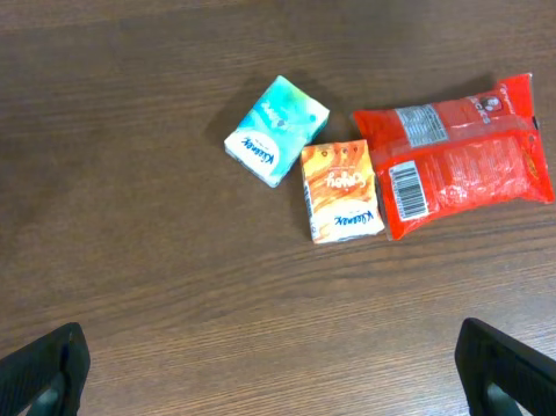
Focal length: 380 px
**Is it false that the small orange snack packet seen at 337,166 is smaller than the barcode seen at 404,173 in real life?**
yes

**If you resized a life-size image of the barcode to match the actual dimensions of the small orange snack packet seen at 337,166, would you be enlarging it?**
yes

